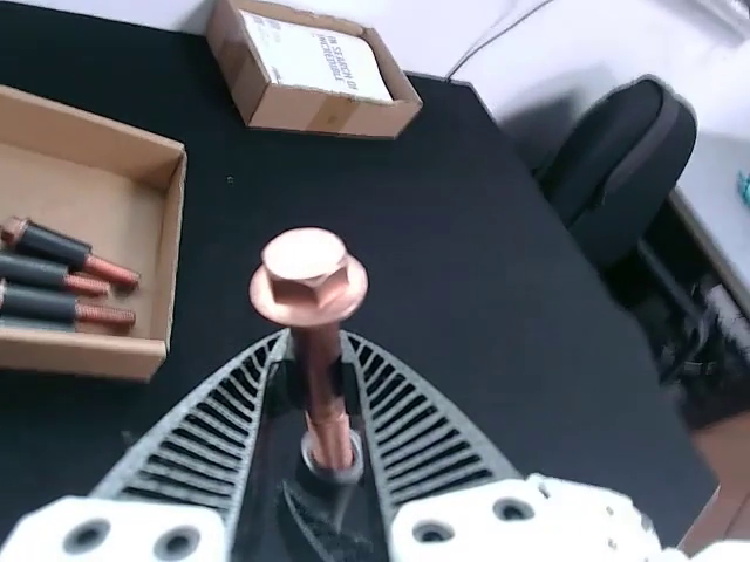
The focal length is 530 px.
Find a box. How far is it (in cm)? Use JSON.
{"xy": [270, 105], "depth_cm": 45.1}
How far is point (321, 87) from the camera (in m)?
0.468
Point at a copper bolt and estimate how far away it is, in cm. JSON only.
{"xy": [308, 286], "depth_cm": 10.3}
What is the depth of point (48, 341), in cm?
25.1
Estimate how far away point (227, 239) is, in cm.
38.8
